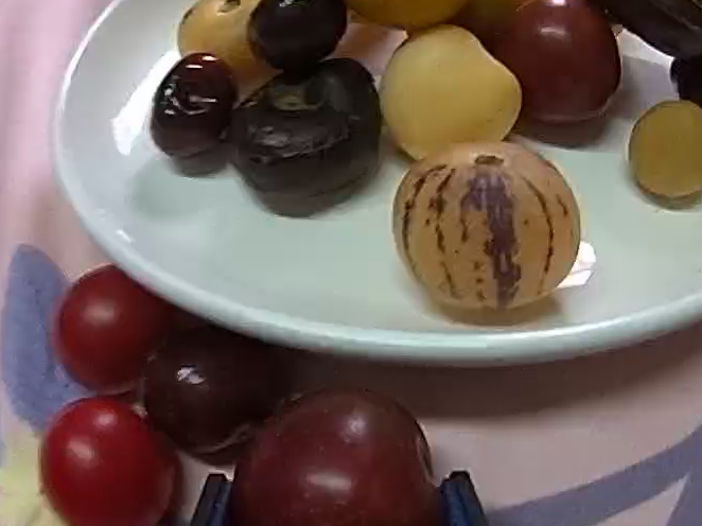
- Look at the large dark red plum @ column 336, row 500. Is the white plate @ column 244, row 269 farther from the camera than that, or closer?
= farther
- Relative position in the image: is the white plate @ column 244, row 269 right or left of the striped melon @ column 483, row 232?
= left
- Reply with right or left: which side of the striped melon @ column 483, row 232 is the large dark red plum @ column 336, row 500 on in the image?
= left
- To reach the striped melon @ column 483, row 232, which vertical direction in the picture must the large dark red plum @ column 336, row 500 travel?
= up
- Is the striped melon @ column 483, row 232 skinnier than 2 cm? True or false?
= False.
